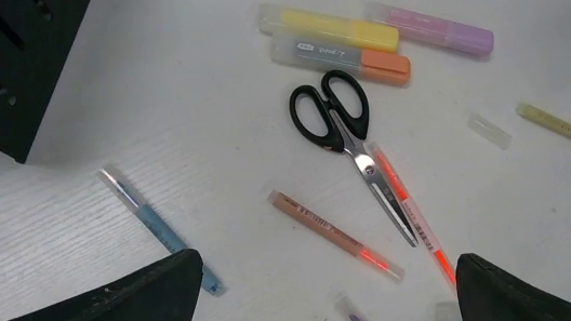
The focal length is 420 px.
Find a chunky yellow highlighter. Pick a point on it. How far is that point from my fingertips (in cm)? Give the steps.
Where the fingertips would meet: pixel (326, 260), depth: about 14.9 cm
Chunky yellow highlighter: pixel (357, 32), depth: about 34.8 cm
Ahead = object depth - fingertip depth = 34.8 - 14.9 = 19.9 cm
Right of the fingertips: about 1.8 cm
Down from the fingertips: about -16.5 cm
Straight-line distance = sqrt(ahead^2 + right^2 + down^2) = sqrt(19.9^2 + 1.8^2 + (-16.5)^2) = 25.9 cm
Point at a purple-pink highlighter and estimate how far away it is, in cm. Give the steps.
Pixel: (422, 27)
Edge pixels: (366, 14), (492, 45)
Apparent size = sqrt((492 - 366)^2 + (45 - 14)^2) = 130 px
Physical size: about 11.6 cm
Depth = focal length * physical size / apparent size = 420 * 11.6 / 130 = 37.5 cm
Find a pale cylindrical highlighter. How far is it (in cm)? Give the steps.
Pixel: (277, 199)
Edge pixels: (270, 194), (403, 277)
Apparent size = sqrt((403 - 270)^2 + (277 - 194)^2) = 157 px
Physical size: about 12.3 cm
Depth = focal length * physical size / apparent size = 420 * 12.3 / 157 = 32.9 cm
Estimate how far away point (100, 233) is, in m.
0.294
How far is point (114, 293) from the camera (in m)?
0.101
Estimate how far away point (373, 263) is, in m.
0.327
